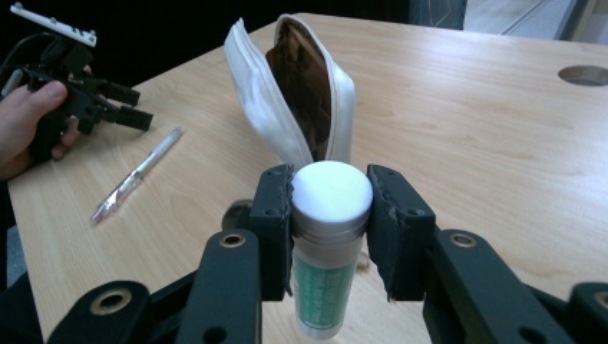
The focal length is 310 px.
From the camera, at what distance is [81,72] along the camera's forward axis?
0.402m

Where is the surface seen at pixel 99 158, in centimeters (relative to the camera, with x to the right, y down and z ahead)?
(-24.7, -1.6, 37.7)

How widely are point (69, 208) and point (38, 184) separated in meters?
0.087

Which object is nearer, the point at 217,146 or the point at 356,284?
the point at 356,284

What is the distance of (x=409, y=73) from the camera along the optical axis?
40.0 centimetres

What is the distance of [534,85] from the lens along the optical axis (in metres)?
0.334

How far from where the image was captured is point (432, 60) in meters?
0.416

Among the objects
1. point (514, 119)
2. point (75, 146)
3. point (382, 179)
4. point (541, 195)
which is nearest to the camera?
point (382, 179)

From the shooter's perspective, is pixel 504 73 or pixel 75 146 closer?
pixel 504 73

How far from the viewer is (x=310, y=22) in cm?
62.9

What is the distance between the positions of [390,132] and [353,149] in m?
0.044

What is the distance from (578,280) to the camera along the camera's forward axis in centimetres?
18.1

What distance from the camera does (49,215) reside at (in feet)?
1.022

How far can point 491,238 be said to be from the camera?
21.0 centimetres

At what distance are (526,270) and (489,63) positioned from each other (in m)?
0.290

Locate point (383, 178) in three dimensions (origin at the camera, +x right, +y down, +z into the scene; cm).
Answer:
(2.4, 0.2, 9.4)

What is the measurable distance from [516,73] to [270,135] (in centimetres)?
32.2
